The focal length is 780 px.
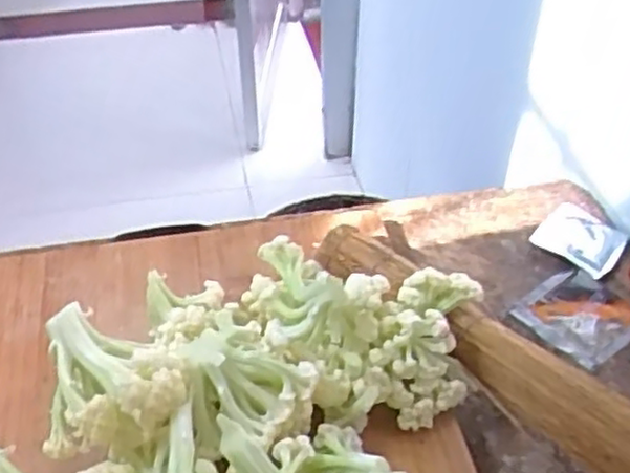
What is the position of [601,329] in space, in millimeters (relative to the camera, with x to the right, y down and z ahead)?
(218, 71, 594)

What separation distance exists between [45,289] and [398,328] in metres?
0.289

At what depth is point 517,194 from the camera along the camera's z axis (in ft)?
2.367

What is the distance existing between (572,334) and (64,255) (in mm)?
408

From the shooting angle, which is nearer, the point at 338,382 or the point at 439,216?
the point at 338,382

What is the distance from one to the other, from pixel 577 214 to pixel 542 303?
11.3cm

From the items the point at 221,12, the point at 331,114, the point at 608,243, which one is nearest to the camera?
the point at 608,243

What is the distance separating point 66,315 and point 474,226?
377mm

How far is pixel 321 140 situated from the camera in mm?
1927

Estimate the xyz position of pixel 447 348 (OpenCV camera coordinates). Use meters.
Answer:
(0.084, 0.071, 0.497)

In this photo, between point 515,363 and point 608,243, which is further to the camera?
point 608,243

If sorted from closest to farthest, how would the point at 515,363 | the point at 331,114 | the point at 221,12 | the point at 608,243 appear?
the point at 515,363
the point at 608,243
the point at 331,114
the point at 221,12

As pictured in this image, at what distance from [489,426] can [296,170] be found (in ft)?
4.825

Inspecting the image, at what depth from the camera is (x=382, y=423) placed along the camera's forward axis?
49.9 centimetres

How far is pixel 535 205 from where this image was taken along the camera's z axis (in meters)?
0.708

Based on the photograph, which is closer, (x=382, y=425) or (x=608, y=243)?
(x=382, y=425)

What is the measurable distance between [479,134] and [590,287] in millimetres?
1397

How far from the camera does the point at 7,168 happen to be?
2141 millimetres

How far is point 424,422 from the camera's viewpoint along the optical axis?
19.62 inches

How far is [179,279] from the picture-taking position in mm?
621

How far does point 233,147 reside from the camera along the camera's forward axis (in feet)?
6.614

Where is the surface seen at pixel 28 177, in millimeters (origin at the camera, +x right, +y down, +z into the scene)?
(-756, -155, 2073)

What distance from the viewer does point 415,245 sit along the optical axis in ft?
2.206
